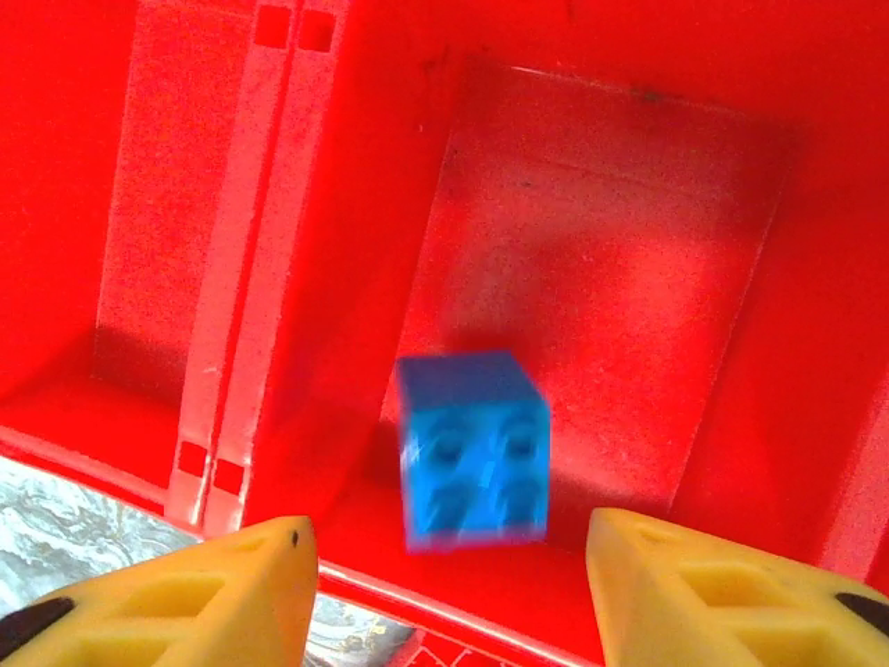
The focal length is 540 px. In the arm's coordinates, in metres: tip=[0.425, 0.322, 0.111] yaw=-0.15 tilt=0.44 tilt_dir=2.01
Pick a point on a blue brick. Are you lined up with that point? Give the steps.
Blue brick: at (472, 445)
Spot straight below the gripper: (489, 474)
Error right in the picture ≈ -0.004 m
Error up in the picture ≈ 0.006 m
Picture right, in the arm's axes = (cos(yaw), sin(yaw)) = (cos(-0.15), sin(-0.15)) = (0.989, -0.149)
Picture up, in the arm's axes = (-sin(yaw), cos(yaw)) = (0.149, 0.989)
Move = error right * picture right + error up * picture up = -0.004 * (0.989, -0.149) + 0.006 * (0.149, 0.989) = (-0.003, 0.007) m
Goal = tip + move = (0.425, 0.322) + (-0.003, 0.007) = (0.422, 0.329) m
Distance to move = sqrt((-0.003)^2 + 0.007^2) = 0.008 m
Lined up (within 0.02 m)? 0.008 < 0.02, so yes
